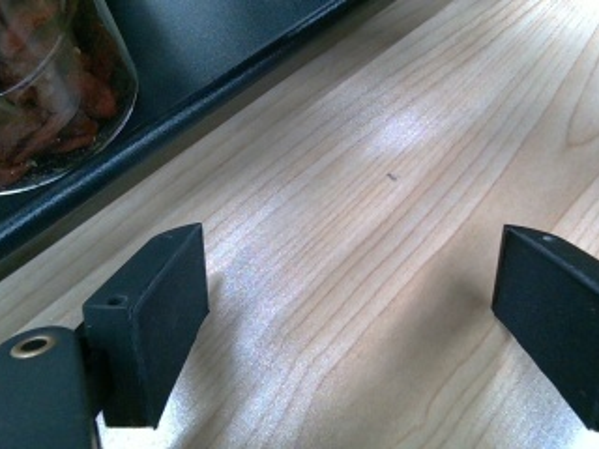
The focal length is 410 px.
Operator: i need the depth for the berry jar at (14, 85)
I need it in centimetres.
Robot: 8.7
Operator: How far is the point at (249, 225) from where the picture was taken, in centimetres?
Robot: 11.6
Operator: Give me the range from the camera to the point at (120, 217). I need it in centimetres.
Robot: 11.9
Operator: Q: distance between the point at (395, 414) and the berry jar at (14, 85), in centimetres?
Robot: 10.9
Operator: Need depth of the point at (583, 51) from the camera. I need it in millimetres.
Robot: 147
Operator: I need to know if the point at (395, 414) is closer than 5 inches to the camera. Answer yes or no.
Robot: Yes
